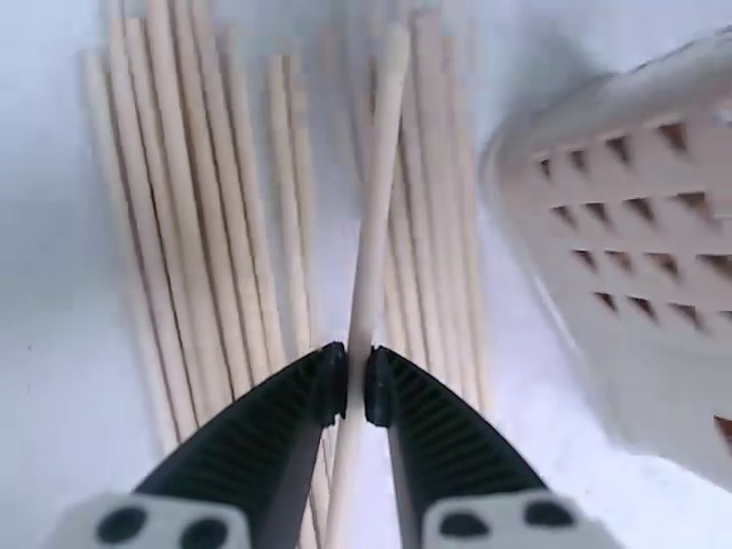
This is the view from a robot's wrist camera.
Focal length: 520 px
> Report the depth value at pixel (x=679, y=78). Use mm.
The depth is 126 mm.
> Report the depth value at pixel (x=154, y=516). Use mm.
The depth is 73 mm.
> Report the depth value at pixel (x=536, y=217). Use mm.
The depth is 201 mm.
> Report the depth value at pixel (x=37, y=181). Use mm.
The depth is 164 mm.
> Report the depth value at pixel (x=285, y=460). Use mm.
The depth is 91 mm.
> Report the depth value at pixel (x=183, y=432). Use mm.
The depth is 182 mm.
